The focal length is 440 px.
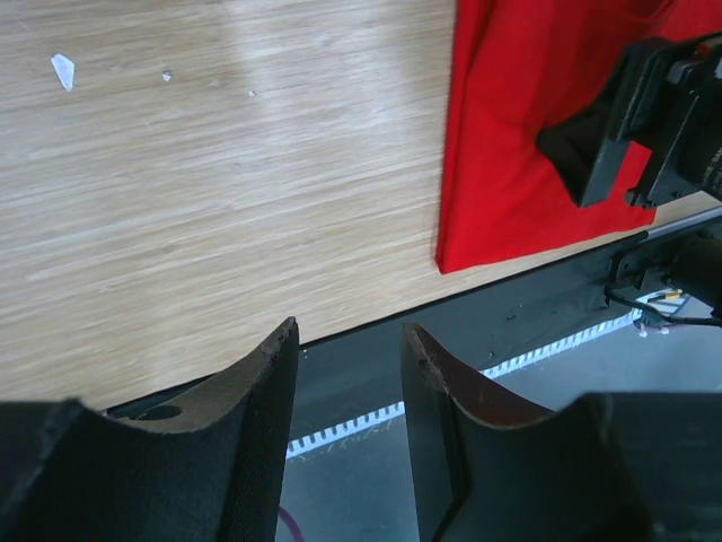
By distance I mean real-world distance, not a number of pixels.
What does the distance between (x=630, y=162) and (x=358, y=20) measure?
25.7cm

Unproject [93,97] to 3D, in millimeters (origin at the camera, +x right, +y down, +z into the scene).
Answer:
(-140, -91, 228)

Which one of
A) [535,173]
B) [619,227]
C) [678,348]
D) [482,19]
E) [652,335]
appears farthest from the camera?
[678,348]

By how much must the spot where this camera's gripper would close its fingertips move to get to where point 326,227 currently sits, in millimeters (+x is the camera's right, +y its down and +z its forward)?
(-22, -51, 166)

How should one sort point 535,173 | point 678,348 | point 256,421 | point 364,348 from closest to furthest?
1. point 256,421
2. point 535,173
3. point 364,348
4. point 678,348

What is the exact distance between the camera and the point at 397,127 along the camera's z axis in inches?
11.64

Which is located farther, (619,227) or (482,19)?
(619,227)

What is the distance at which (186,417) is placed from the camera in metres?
0.07

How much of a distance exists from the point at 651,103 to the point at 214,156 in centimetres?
24.6

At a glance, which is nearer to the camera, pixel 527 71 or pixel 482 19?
pixel 482 19

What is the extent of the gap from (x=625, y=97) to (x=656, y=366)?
1.640ft

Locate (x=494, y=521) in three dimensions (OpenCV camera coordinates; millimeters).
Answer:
(18, 34, 61)

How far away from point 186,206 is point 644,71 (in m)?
0.26

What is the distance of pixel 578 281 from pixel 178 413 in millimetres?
450

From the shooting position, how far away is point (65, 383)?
30.6cm

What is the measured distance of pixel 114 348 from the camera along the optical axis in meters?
0.30

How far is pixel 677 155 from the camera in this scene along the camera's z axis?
0.24 metres

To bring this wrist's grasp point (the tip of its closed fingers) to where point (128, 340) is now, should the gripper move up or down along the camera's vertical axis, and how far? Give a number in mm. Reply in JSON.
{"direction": "down", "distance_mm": 28}

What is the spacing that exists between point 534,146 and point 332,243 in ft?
0.56

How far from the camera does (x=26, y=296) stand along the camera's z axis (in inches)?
10.50

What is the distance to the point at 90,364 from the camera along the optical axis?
12.04 inches

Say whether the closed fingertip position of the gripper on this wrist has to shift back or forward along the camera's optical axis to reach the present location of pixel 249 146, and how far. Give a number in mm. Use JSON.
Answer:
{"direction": "forward", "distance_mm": 119}

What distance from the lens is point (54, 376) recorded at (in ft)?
0.98

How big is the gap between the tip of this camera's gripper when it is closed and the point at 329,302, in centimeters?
20.4

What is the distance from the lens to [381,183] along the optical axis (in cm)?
31.4

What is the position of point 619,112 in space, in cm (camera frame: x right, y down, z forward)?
(13.9, -8.7, 23.6)

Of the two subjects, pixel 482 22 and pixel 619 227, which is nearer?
pixel 482 22
